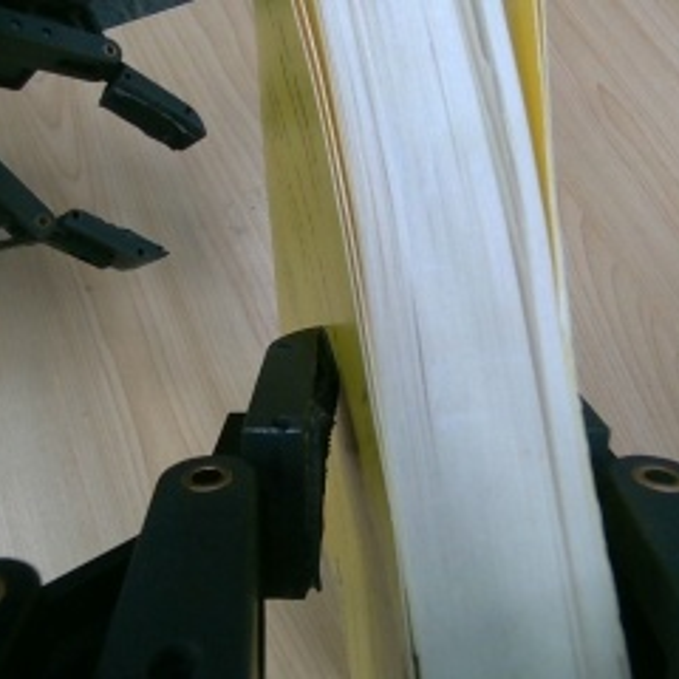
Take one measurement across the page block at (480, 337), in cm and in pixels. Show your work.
Physical size ≈ 2.3 cm
Edges: (365, 357), (569, 323)
Size in pixels = √((569 − 365)² + (357 − 323)²) = 207 px
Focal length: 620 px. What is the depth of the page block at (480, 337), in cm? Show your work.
Distance from the camera = focal length × physical size ÷ size in pixels = 620 × 2.3 ÷ 207 = 6.9 cm
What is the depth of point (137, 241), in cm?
23.5
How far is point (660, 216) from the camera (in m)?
0.32
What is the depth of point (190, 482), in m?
0.07
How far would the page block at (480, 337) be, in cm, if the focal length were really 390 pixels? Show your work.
Distance from the camera = focal length × physical size ÷ size in pixels = 390 × 2.3 ÷ 207 = 4.3 cm
